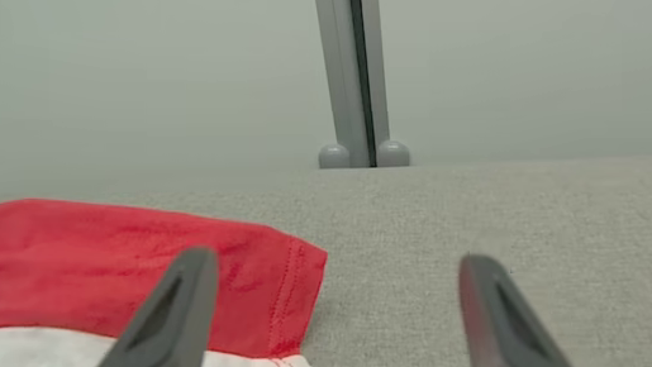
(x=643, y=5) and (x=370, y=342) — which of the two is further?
(x=643, y=5)

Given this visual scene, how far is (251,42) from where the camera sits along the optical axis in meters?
0.704

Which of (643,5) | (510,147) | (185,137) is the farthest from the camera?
(185,137)

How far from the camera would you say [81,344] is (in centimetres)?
22.4

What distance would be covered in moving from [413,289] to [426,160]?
0.444m

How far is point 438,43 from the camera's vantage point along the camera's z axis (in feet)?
2.194

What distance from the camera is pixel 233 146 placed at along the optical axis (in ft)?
2.537

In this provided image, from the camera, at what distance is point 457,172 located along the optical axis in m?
0.428

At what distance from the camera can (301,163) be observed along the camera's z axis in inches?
30.29

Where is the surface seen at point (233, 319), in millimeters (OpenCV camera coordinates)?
(-40, 58, 264)

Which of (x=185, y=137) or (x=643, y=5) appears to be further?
(x=185, y=137)

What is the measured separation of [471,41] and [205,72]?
0.980 feet

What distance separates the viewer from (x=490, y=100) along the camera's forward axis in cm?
69.0

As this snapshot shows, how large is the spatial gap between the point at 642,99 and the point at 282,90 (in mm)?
391

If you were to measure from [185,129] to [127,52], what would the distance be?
10.9 centimetres

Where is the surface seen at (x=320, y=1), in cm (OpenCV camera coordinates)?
(-0.5, -19.0, 67.2)

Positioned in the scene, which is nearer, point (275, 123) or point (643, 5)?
point (643, 5)

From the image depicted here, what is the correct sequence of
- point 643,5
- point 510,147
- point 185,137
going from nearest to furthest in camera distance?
1. point 643,5
2. point 510,147
3. point 185,137

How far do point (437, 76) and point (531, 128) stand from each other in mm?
121

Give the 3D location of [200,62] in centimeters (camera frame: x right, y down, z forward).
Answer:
(-14.2, -13.7, 72.7)

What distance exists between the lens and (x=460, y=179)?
418 mm

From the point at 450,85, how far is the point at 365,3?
126 millimetres

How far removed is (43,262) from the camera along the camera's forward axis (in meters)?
0.239
